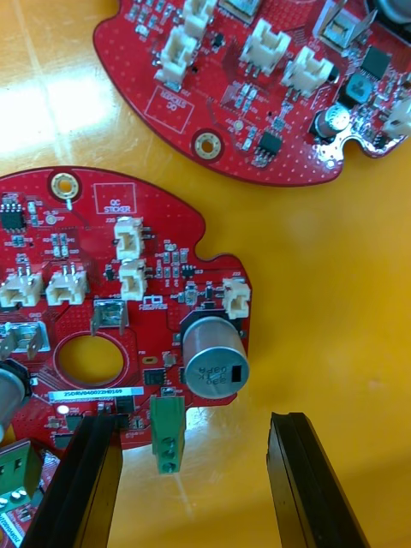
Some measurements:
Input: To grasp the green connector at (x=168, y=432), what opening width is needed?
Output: approx. 1.0 cm
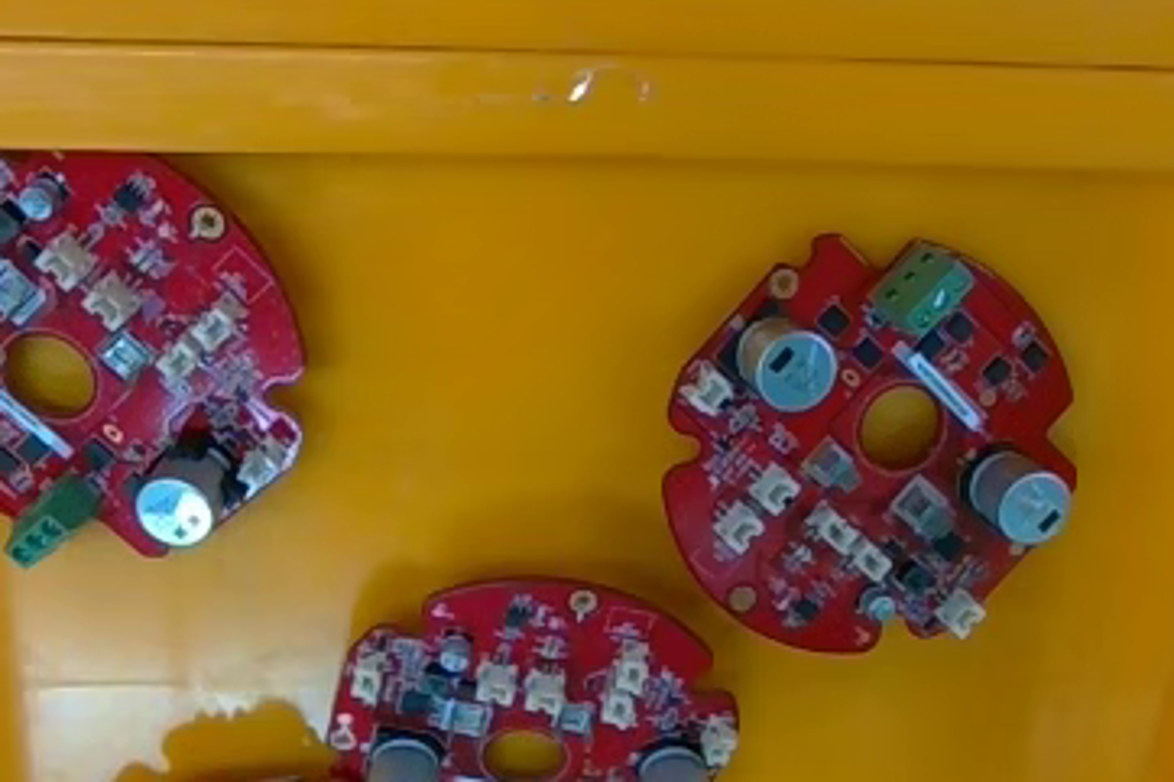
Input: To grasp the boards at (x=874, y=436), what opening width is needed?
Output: approx. 9.0 cm
